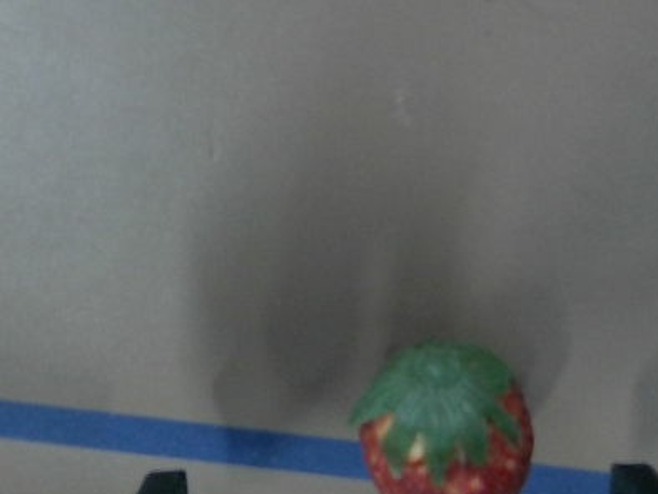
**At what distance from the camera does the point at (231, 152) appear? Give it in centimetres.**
Roughly 13.4 centimetres.

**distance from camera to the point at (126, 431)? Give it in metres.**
Roughly 0.161 metres.

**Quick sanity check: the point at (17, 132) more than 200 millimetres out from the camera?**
No.

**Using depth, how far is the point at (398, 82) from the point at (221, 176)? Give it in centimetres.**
Roughly 3.5 centimetres.

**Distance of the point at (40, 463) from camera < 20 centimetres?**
Yes.

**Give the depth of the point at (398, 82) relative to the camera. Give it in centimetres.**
Roughly 12.8 centimetres.

